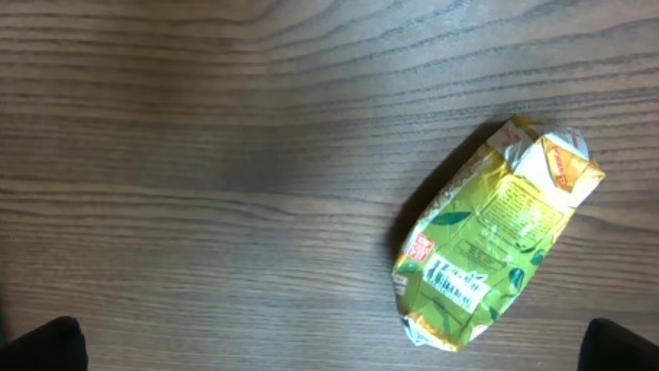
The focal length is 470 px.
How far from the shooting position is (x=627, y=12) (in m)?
0.251

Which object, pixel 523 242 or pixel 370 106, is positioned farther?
pixel 370 106

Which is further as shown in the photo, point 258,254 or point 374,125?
point 258,254

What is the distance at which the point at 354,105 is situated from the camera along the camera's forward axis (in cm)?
26.8

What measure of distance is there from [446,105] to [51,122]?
0.751 ft

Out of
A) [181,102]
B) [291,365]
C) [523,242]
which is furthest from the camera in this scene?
[291,365]

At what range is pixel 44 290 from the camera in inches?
12.14

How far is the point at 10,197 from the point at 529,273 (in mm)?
309

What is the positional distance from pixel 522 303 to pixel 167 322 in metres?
0.238

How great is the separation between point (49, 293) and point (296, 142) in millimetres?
195

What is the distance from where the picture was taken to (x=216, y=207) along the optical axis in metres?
0.289

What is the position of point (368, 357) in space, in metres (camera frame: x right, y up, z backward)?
(0.027, -0.119, -0.328)

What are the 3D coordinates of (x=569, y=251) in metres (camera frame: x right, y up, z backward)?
(0.154, -0.042, -0.301)

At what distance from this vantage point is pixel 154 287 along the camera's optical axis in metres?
0.308

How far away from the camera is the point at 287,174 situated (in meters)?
0.282

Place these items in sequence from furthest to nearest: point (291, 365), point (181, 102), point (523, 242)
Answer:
1. point (291, 365)
2. point (181, 102)
3. point (523, 242)

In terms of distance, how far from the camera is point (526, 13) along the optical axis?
25.1 centimetres

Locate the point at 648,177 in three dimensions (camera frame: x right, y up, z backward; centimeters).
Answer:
(19.3, 0.5, -28.4)

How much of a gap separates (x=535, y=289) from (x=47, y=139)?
1.045ft

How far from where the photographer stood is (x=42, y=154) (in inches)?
10.88

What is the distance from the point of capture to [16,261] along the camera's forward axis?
0.301 m

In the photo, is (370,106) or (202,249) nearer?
(370,106)

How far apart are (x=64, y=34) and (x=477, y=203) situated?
0.241 meters
